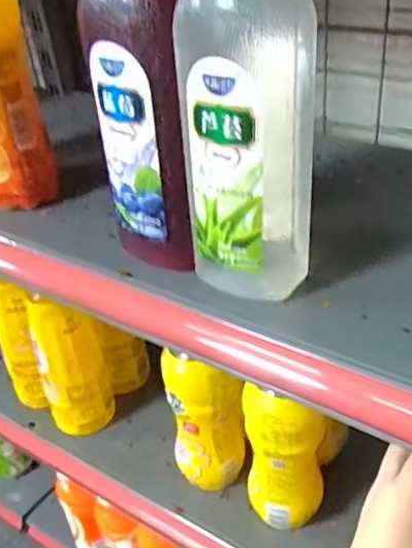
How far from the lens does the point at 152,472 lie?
0.648 m

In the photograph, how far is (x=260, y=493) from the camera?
0.513m

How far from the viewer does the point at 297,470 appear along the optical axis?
476 mm

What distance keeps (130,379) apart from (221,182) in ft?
1.370

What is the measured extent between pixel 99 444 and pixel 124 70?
18.21 inches

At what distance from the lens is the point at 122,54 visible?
0.325m

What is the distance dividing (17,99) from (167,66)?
16.6 centimetres

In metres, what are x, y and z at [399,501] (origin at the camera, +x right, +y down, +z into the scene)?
(0.135, 0.159, 0.399)

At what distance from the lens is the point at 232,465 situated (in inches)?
22.03

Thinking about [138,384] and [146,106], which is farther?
[138,384]

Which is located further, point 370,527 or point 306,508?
point 306,508

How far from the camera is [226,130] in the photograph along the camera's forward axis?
0.306 metres

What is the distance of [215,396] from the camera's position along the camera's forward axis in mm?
497

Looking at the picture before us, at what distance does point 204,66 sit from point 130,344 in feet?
1.403

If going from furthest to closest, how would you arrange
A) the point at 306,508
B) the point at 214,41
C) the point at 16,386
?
1. the point at 16,386
2. the point at 306,508
3. the point at 214,41

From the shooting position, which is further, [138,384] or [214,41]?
[138,384]

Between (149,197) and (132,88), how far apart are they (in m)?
0.066

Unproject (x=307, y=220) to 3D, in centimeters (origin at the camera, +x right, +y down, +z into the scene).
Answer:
(6.1, -3.2, 35.5)

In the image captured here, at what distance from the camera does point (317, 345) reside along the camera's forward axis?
0.362 metres

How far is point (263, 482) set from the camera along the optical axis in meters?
0.500

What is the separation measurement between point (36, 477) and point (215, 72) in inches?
33.50

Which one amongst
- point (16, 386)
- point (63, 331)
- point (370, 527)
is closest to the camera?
point (370, 527)

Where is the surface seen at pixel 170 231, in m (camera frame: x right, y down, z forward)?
(-0.022, -0.026, 0.378)
